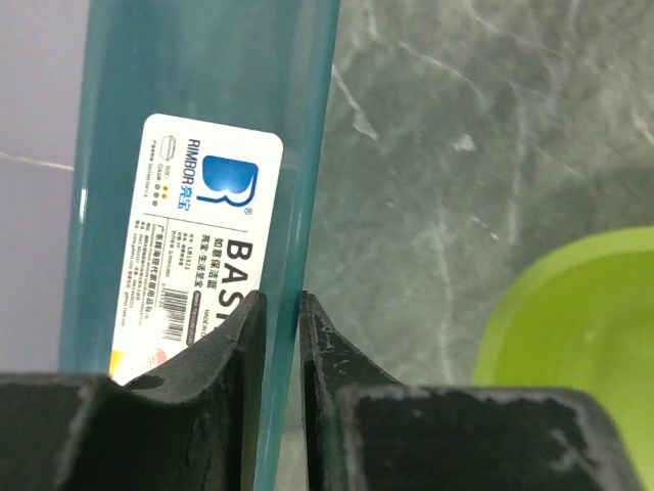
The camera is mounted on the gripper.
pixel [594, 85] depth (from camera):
24.5 centimeters
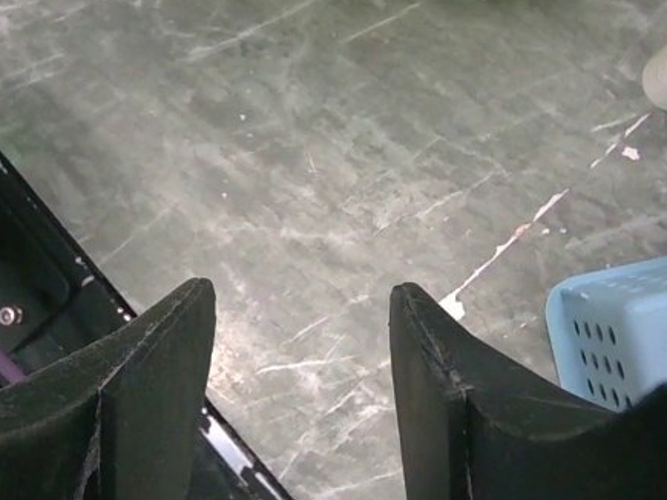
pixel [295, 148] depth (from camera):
36.6 centimeters
